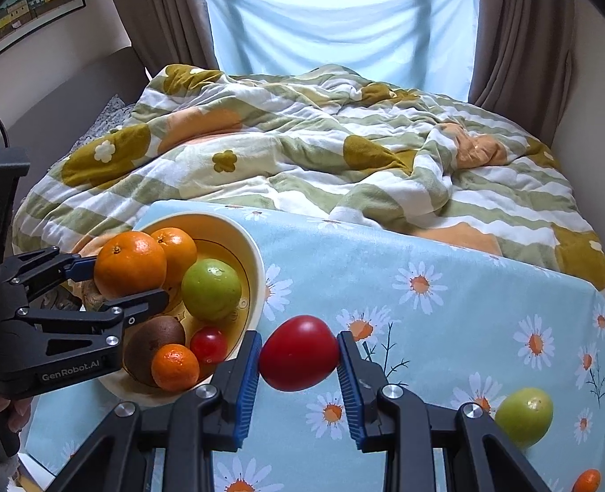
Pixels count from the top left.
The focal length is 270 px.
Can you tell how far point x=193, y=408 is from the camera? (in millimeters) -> 62 mm.
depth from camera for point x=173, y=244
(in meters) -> Roughly 0.233 m.
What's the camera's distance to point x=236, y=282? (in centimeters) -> About 21.2 cm from the camera.
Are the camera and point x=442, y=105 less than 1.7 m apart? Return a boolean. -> True
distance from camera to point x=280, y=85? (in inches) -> It's 31.0 in away.
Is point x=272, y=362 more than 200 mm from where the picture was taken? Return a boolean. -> False
